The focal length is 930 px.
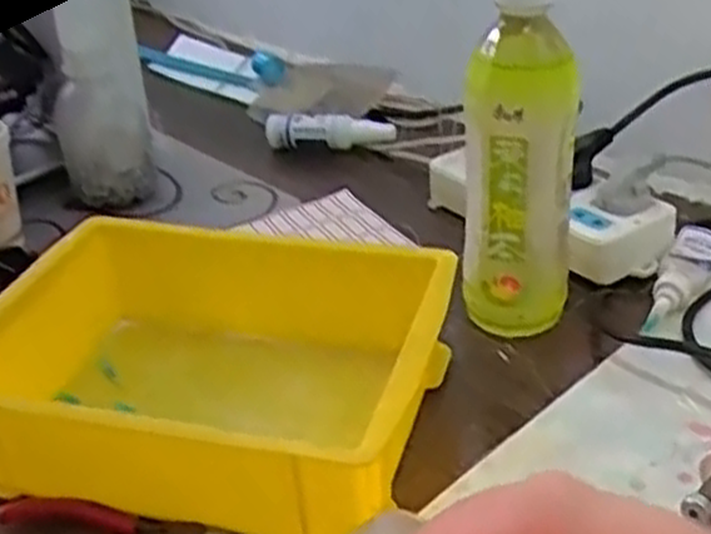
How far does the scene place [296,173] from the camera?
876 millimetres

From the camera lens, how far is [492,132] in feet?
1.707

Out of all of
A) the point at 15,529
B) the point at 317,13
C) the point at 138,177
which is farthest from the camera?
the point at 317,13

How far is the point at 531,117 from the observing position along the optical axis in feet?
1.680

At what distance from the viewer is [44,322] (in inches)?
22.48

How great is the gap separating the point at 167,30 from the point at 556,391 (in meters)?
0.698

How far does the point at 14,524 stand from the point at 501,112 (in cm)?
34.0

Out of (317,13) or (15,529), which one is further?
(317,13)

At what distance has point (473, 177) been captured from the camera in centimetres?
54.9

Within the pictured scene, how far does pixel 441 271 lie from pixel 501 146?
78 millimetres

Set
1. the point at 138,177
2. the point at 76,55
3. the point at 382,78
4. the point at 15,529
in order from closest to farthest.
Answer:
the point at 15,529
the point at 76,55
the point at 138,177
the point at 382,78

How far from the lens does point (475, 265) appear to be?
22.67 inches

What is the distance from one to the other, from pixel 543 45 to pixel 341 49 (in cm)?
86.1

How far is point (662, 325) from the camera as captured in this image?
22.50 inches

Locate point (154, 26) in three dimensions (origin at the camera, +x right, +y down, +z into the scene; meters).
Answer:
(-0.218, -0.261, 1.020)

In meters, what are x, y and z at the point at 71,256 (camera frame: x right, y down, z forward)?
(-0.171, -0.006, 0.568)

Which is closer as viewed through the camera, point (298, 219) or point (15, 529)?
point (15, 529)

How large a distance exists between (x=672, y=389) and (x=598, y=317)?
0.274 feet

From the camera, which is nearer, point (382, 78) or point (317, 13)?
point (382, 78)

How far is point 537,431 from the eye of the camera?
517 millimetres

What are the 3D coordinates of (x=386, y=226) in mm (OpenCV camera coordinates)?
(25, -33, 764)

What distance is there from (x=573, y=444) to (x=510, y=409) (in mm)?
42

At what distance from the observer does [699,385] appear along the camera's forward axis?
1.715ft
